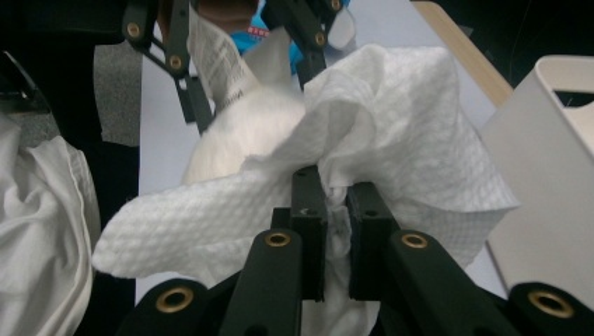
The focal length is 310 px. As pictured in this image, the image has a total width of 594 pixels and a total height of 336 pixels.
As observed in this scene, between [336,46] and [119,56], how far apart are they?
55.87 inches

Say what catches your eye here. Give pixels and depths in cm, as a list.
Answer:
- crinkly dimpled wipe (391, 119): 8.5 cm

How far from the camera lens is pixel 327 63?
0.47m

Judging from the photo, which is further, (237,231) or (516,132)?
(516,132)

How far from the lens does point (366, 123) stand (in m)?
0.09

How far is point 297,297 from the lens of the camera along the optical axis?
0.175ft

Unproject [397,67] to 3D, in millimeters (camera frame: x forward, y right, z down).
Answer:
(87, 29, -29)

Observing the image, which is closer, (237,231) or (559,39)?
(237,231)

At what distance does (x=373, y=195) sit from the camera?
0.282ft

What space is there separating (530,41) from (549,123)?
153.4cm

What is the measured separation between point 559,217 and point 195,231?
0.29 meters

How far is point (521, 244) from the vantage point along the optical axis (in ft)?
0.92

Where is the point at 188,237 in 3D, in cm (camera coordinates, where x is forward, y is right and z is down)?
(9.2, -3.3, 2.1)

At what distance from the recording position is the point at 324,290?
85mm

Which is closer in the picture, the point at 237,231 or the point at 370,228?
the point at 370,228

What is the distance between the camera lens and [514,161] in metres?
0.29

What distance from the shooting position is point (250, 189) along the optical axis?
0.314ft
